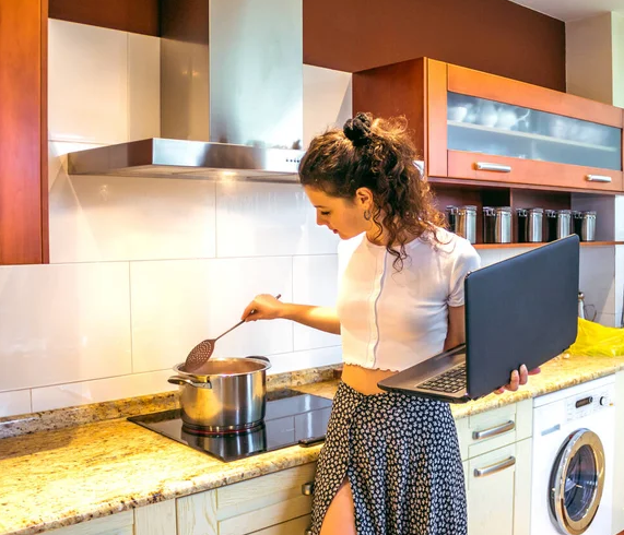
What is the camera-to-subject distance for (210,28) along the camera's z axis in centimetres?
205

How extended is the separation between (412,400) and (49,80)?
1.31 metres

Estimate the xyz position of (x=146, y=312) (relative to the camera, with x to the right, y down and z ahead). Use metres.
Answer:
(-0.51, 0.14, 2.26)

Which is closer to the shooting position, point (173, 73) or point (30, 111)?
point (30, 111)

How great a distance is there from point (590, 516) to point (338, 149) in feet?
6.52

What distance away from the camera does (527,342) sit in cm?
156

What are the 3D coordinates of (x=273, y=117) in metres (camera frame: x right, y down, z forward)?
(-0.11, -0.45, 2.20)

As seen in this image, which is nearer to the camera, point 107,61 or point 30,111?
point 30,111

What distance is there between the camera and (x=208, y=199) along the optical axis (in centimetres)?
237

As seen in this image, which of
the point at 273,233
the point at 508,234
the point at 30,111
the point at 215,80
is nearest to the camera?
the point at 30,111

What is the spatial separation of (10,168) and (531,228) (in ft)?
7.84

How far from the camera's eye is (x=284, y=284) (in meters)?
2.59

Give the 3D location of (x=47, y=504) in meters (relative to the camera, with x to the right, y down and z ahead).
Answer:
(-0.54, 0.48, 1.48)

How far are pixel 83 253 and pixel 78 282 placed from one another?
0.27 feet

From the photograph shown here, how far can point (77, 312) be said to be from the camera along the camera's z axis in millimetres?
2114

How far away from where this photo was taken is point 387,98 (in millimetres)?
2661

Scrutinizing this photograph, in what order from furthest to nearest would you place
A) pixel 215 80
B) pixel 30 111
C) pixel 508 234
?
pixel 508 234, pixel 215 80, pixel 30 111

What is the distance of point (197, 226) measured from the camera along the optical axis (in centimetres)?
235

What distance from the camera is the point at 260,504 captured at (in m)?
1.78

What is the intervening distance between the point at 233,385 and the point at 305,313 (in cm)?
30

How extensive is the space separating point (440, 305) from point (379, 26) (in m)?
1.49

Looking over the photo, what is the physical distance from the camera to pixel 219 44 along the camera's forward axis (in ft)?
6.78

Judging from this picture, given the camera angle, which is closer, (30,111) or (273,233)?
(30,111)
